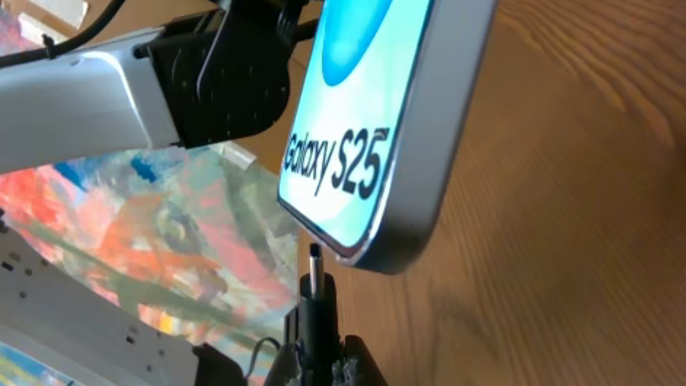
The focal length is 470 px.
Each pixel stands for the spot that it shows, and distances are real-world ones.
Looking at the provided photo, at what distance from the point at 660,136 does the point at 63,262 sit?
113.0 centimetres

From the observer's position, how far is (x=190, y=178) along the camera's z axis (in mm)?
942

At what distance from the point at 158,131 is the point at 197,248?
2.790 feet

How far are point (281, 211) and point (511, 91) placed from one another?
0.588 m

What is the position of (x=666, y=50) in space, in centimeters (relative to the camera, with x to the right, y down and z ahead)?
(25.2, -11.1, 38.9)

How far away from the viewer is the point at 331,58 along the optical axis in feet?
0.302

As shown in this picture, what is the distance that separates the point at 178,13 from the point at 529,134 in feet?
1.852

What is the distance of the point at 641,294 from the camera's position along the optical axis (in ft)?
0.990

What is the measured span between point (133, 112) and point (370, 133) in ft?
0.693

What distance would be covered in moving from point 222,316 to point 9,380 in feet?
2.393

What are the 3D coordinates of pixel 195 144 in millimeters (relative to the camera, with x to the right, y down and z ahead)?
(-78, -25, 245)

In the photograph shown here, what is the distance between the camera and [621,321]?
0.303 meters

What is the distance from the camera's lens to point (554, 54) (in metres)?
0.501

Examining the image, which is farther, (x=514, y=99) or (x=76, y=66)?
(x=514, y=99)

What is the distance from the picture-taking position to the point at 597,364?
30.0 cm

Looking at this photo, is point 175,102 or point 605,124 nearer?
point 175,102

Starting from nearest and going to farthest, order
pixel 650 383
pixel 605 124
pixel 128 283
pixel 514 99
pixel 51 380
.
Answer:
pixel 650 383 → pixel 605 124 → pixel 514 99 → pixel 128 283 → pixel 51 380

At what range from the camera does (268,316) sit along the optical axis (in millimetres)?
1163

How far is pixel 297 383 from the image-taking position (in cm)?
7.7

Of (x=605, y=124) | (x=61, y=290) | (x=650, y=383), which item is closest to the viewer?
(x=650, y=383)

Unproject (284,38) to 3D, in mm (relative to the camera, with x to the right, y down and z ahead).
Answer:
(-28, -72, 222)

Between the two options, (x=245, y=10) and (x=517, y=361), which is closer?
(x=245, y=10)

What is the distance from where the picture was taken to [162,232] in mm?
1011
